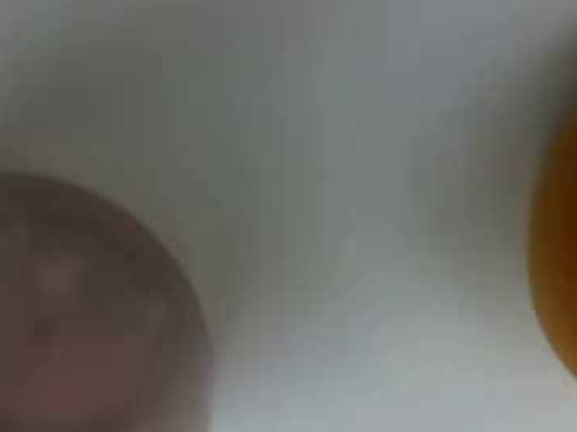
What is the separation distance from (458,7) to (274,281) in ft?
0.195

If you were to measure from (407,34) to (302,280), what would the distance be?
4.9 centimetres

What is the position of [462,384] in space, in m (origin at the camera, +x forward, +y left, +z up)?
(0.190, -0.033, -0.032)

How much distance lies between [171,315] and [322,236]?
0.111ft

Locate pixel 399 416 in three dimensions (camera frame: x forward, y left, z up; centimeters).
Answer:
(19.2, -2.2, -3.9)

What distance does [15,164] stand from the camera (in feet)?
0.607

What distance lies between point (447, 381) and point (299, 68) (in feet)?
0.218

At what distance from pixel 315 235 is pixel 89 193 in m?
0.044

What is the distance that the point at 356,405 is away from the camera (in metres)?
0.192

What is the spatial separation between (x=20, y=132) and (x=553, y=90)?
3.84 inches

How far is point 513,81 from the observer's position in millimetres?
176

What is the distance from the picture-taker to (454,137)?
0.584 feet

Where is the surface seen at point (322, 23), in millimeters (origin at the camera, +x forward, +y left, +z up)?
(173, -6, 34)

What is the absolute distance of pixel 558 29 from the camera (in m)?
0.173

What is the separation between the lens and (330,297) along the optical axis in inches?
7.34

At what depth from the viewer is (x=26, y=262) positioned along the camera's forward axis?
0.603 ft

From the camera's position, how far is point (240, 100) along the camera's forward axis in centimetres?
17.6

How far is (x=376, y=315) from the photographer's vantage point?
18.7 cm
